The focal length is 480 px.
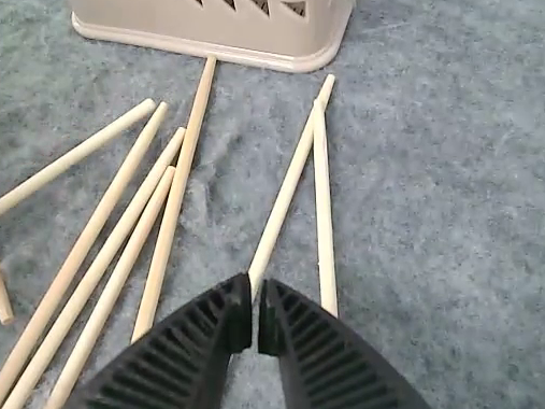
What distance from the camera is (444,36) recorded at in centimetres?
23.0

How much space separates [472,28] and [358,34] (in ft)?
0.176

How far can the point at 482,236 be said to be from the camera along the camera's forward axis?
7.14 inches

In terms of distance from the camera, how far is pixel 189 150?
210 mm

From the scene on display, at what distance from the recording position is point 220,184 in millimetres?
205

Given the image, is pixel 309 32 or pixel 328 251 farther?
pixel 309 32

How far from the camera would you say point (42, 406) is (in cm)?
17.2

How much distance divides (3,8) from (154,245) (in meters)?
0.183

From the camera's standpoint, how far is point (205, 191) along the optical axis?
20.4 cm

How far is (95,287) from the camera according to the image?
0.190 metres

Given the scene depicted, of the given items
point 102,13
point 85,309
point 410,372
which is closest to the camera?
point 410,372

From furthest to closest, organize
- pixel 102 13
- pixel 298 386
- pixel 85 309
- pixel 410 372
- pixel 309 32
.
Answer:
1. pixel 102 13
2. pixel 309 32
3. pixel 85 309
4. pixel 410 372
5. pixel 298 386

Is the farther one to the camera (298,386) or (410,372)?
(410,372)

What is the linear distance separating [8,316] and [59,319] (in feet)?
0.067

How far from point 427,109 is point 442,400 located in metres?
0.119

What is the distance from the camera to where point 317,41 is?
0.221 meters

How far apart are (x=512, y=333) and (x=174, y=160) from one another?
0.148m

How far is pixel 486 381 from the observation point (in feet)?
0.520

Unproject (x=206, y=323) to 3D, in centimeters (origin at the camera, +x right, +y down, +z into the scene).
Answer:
(-1.5, 2.6, 10.8)

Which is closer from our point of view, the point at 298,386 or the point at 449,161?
the point at 298,386

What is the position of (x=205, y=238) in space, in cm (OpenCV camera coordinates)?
(-2.7, 1.4, 19.4)

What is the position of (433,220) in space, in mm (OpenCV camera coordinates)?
(63, 6, 187)

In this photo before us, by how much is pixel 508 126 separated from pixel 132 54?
18.1 centimetres
